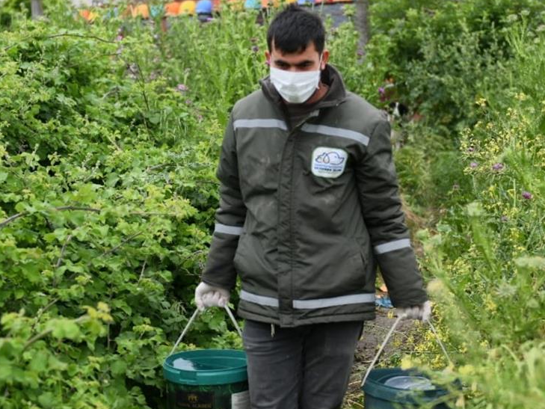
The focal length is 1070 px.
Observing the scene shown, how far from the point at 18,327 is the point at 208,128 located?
3.58 m

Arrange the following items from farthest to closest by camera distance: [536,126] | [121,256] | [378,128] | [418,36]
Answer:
1. [418,36]
2. [536,126]
3. [121,256]
4. [378,128]

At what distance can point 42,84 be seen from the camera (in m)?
6.60

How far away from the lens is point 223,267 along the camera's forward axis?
4135 mm

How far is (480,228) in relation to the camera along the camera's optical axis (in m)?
4.20

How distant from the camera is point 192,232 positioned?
16.6 feet

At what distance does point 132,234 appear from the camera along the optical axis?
15.0ft

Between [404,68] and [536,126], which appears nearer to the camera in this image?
[536,126]

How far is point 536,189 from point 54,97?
312cm

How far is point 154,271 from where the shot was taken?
4.96 metres

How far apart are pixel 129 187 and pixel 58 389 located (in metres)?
1.89

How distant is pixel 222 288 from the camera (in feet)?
13.6

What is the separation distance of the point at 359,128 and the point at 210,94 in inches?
181

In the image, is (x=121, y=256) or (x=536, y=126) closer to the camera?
(x=121, y=256)

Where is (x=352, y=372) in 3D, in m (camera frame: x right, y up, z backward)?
(0.41, -0.86, -5.47)

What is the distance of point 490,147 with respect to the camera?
6.61 meters

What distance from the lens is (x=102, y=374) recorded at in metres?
4.13

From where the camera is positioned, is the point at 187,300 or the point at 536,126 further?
the point at 536,126

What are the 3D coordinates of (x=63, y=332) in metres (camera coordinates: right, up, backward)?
(-0.62, -0.38, -3.21)

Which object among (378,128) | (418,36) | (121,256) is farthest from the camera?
(418,36)

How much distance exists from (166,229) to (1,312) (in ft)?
2.59

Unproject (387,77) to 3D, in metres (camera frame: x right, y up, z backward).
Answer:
(1.19, 1.31, -11.11)

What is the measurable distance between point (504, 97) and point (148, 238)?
4277mm
